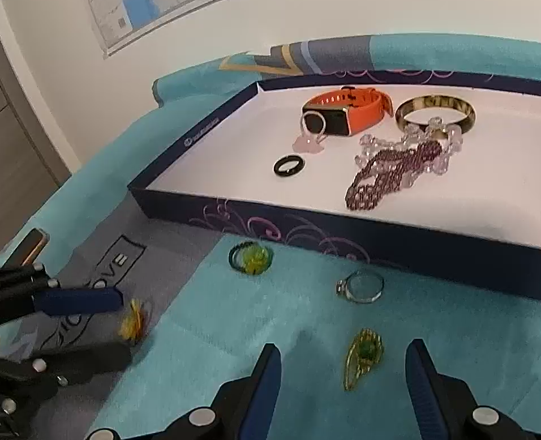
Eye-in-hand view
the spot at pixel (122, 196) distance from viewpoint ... 34.1 cm.
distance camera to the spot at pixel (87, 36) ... 68.2 cm.
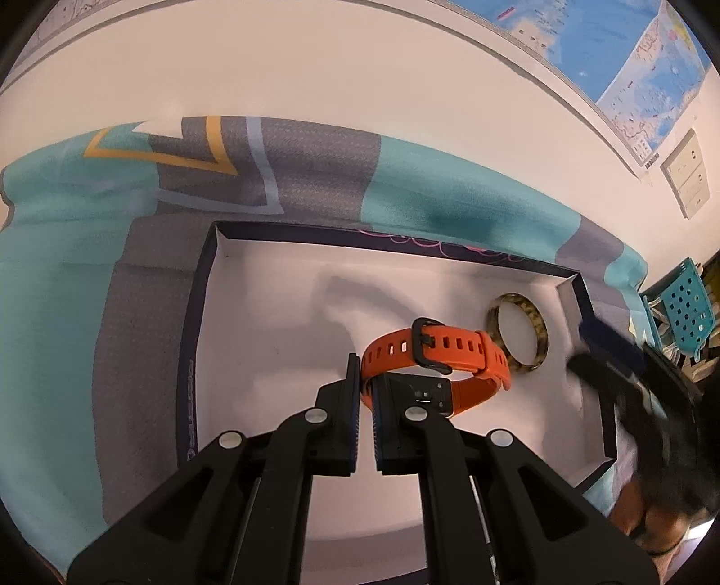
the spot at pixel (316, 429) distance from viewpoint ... 7.2 cm.
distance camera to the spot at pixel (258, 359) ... 12.8 cm.
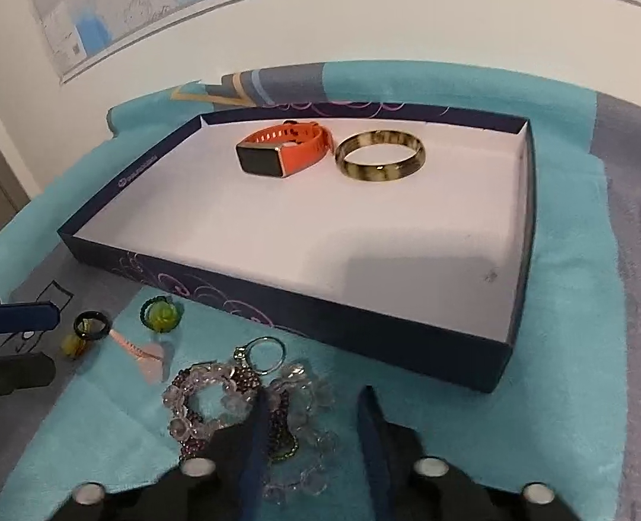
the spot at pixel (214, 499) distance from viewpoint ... 6.3 cm.
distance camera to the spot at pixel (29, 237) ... 32.1 cm.
